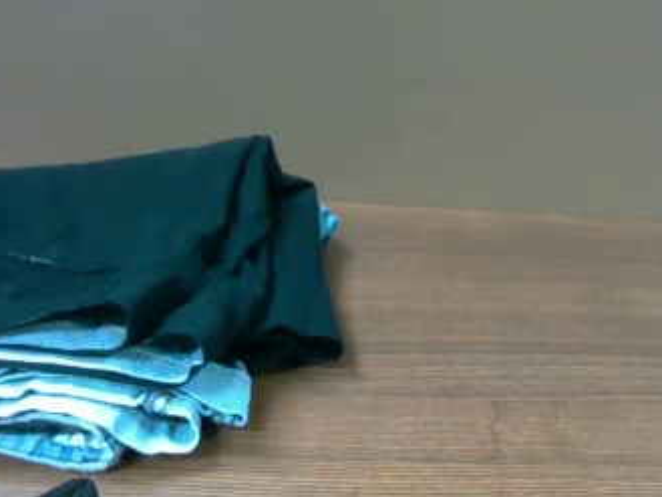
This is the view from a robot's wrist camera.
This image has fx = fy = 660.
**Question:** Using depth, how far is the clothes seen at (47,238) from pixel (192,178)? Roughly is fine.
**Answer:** Looks like 10 centimeters.

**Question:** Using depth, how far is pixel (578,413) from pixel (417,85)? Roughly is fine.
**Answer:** Looks like 32 centimeters.

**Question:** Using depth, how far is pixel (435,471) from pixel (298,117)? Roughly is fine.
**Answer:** Looks like 36 centimeters.

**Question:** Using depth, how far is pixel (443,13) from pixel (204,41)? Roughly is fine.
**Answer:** Looks like 20 centimeters.

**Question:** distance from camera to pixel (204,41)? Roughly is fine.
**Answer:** 57 centimeters or so.

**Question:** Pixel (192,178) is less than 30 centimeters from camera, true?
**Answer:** nope

